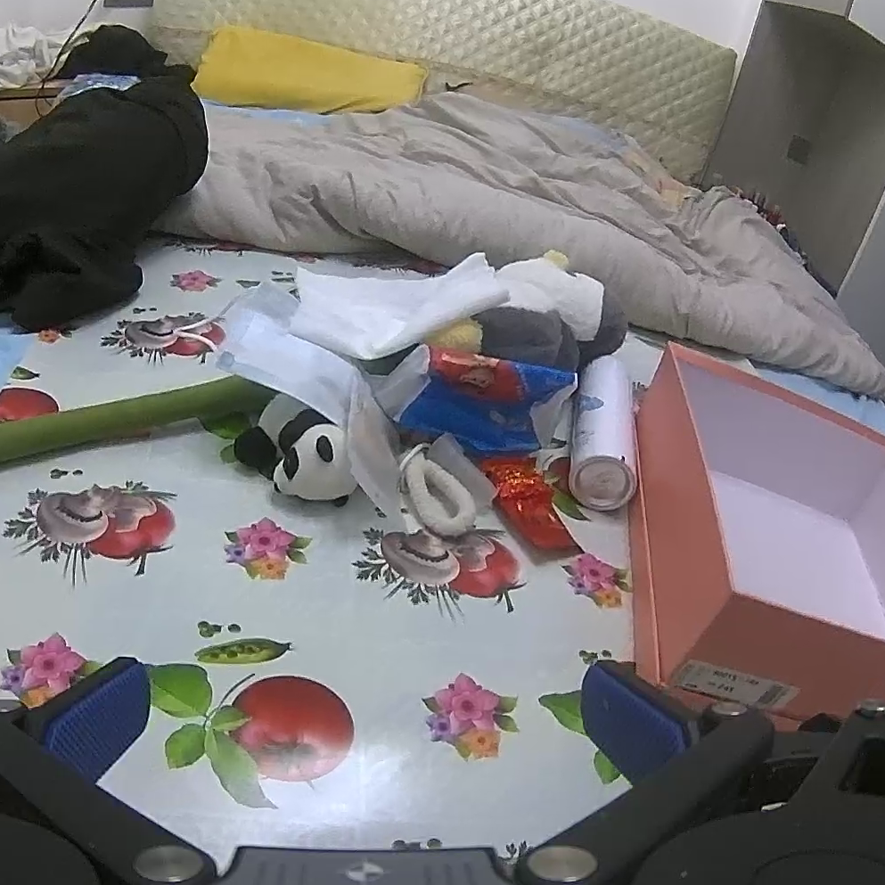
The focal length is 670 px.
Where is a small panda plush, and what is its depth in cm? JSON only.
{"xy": [297, 447], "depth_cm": 47.2}
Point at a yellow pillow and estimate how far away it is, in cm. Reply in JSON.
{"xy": [247, 65], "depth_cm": 150.5}
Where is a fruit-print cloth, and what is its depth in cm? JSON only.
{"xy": [351, 689], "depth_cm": 38.6}
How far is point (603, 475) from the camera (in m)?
0.53
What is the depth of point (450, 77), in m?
1.68
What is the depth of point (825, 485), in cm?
59.9
